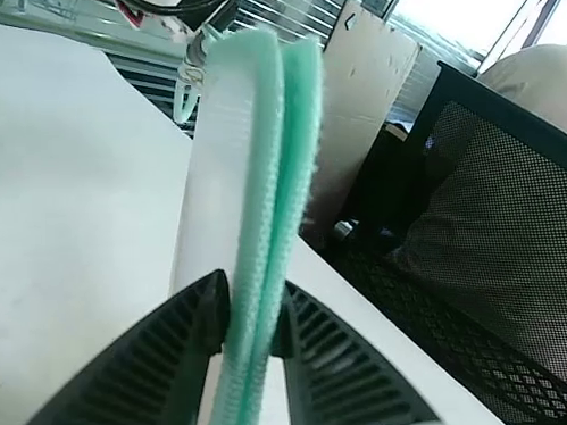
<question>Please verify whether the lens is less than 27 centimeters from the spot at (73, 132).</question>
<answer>Nope</answer>
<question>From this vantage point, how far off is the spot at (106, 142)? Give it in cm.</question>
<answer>46.8 centimeters</answer>
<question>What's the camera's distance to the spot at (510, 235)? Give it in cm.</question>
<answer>68.6 centimeters</answer>
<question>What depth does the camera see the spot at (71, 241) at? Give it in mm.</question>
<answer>337 millimeters</answer>
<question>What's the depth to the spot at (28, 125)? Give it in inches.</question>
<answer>16.8 inches</answer>
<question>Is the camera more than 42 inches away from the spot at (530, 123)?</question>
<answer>Nope</answer>
